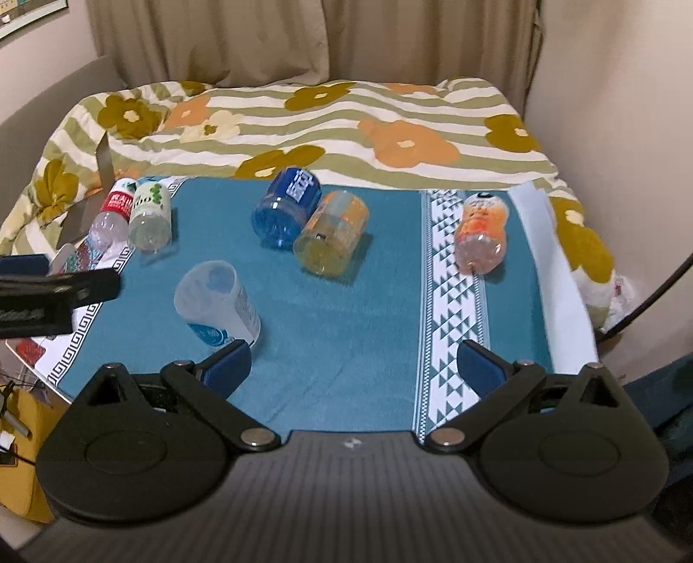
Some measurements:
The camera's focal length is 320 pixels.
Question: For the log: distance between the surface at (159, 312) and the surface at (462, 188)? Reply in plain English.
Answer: Straight-line distance, the surface at (159, 312) to the surface at (462, 188): 66.6 centimeters.

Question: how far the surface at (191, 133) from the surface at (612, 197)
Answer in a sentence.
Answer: The straight-line distance between the surface at (191, 133) and the surface at (612, 197) is 140.5 centimeters.

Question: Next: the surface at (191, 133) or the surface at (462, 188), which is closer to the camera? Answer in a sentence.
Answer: Of the surface at (191, 133) and the surface at (462, 188), the one in front from the camera's view is the surface at (462, 188).

